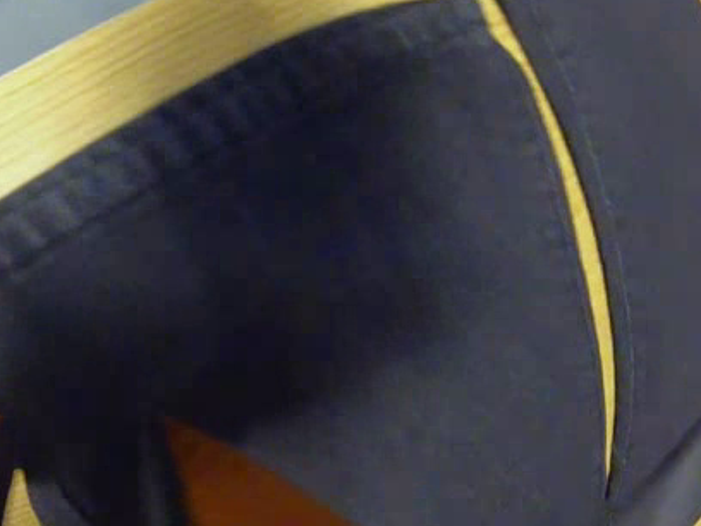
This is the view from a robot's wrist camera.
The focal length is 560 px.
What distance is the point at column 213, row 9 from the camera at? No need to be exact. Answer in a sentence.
The image puts the point at column 213, row 9 at a depth of 14cm.
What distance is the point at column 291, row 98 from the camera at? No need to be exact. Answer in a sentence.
The image puts the point at column 291, row 98 at a depth of 15cm.
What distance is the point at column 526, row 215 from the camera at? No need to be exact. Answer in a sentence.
The image puts the point at column 526, row 215 at a depth of 20cm.
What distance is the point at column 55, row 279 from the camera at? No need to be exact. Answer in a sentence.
The image puts the point at column 55, row 279 at a depth of 13cm.
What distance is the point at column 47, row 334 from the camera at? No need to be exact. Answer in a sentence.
The image puts the point at column 47, row 334 at a depth of 13cm.
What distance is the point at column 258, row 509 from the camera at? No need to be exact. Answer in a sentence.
The image puts the point at column 258, row 509 at a depth of 10cm.
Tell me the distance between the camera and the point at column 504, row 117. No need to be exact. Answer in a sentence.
The depth of the point at column 504, row 117 is 19cm.
